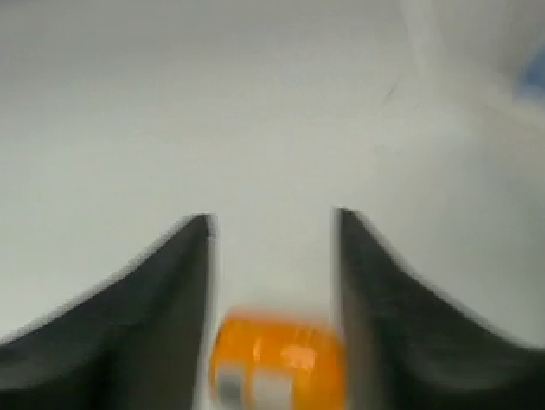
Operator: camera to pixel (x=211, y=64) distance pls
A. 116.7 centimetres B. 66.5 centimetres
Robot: B. 66.5 centimetres
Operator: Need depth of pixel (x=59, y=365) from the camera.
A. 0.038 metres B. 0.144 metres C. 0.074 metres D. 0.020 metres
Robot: C. 0.074 metres
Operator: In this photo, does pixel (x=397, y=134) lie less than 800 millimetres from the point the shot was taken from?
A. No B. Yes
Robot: B. Yes
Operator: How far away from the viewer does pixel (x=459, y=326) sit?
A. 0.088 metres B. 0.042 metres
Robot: A. 0.088 metres
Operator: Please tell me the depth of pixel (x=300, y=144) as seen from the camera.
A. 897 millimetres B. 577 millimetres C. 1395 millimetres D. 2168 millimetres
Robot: B. 577 millimetres
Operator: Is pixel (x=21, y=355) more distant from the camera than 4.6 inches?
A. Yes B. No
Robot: B. No
